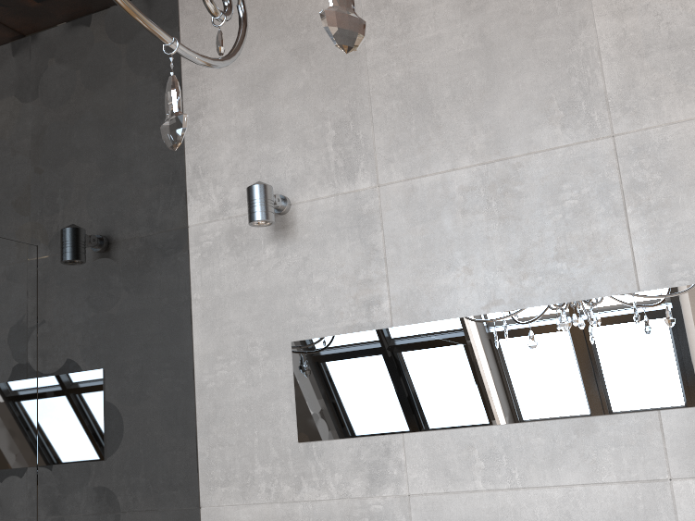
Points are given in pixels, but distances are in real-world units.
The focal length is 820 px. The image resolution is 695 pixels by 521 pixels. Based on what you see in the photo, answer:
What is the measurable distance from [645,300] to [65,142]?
2.02 m

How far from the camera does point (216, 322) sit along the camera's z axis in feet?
10.9

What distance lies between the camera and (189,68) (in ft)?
11.7

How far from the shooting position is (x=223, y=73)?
349cm

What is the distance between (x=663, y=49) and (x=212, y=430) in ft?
7.11

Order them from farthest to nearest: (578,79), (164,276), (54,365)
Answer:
(164,276) > (578,79) > (54,365)

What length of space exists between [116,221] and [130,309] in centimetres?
33

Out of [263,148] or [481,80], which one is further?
[263,148]

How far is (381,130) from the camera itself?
3.14 metres

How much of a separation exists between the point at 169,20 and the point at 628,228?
213cm

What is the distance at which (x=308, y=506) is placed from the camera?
302cm

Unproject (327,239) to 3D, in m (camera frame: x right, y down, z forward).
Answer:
(-0.08, -0.08, 3.16)

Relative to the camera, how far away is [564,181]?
2.82 metres

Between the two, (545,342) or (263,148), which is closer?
(545,342)

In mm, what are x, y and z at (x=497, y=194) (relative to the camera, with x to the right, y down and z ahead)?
(533, -234, 2909)

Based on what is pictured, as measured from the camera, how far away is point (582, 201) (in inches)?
109

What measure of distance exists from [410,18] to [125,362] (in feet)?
5.51

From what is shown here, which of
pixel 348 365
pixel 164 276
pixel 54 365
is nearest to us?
pixel 54 365

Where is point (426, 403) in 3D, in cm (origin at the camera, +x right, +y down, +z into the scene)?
(28, 50, 289)

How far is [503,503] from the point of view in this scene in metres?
2.73

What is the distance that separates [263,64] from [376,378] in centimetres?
139

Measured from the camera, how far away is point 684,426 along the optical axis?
8.33 ft

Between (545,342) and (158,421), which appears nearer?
(545,342)
